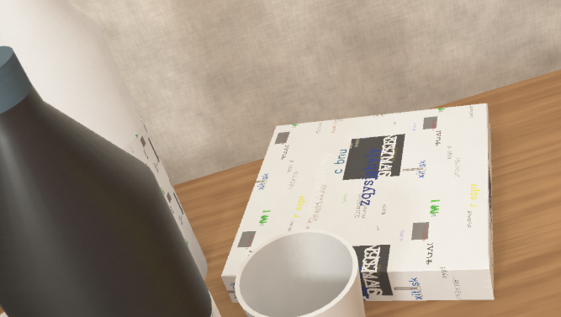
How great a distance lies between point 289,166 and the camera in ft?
2.133

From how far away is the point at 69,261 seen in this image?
281 mm

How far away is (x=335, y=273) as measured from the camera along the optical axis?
0.468m

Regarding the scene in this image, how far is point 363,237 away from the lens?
1.803ft

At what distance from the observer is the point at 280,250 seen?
18.31 inches

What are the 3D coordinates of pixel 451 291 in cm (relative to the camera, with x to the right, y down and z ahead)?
(12.2, 9.5, 51.4)

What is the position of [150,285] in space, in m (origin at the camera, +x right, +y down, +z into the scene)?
(-0.056, 0.055, 0.306)

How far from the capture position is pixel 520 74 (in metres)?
1.078

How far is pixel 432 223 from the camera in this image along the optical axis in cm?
54.2

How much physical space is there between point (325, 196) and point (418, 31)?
49.3 cm

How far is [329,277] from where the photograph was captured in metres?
0.473

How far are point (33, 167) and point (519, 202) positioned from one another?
422 millimetres

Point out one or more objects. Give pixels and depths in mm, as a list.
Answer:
- bottle (76, 233): 282 mm
- box (384, 199): 578 mm

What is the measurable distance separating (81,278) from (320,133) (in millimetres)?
420
